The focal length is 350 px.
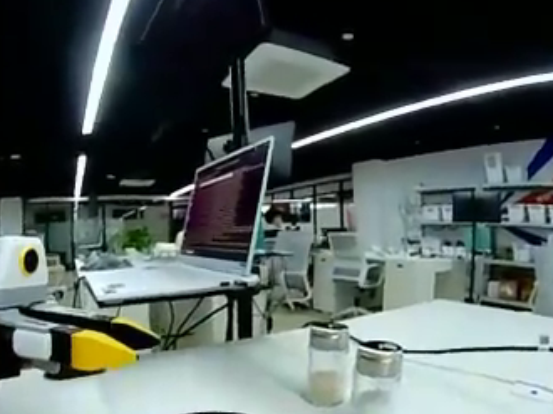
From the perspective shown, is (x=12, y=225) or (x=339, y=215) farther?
(x=339, y=215)

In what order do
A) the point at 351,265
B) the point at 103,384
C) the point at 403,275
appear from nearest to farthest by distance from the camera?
1. the point at 103,384
2. the point at 403,275
3. the point at 351,265

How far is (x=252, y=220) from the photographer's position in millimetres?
599

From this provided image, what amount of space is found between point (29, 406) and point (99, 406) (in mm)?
90

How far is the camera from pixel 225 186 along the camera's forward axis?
28.68 inches

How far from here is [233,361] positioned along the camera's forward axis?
1.669ft

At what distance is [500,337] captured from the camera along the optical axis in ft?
1.97

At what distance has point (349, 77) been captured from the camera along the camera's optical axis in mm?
3697

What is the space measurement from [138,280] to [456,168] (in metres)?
5.30

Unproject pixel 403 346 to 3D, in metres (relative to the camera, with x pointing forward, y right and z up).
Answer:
(0.587, 0.242, -0.241)

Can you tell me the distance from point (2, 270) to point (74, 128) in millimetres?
5078

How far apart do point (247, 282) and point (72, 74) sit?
363.6 centimetres

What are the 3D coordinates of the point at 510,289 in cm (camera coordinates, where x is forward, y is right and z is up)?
(399.3, 325.8, -89.2)

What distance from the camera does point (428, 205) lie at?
5089 mm

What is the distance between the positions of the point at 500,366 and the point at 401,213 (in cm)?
512.3

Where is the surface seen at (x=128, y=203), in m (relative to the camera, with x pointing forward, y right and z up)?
(4.747, -2.094, 0.101)

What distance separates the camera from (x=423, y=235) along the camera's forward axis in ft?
16.55

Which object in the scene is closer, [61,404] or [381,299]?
[61,404]

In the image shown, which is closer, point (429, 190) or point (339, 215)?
point (429, 190)

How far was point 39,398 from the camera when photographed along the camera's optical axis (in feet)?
1.01

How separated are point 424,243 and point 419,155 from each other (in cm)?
139.8

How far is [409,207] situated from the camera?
525.6cm

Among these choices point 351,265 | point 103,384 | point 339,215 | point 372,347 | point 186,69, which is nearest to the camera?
point 372,347
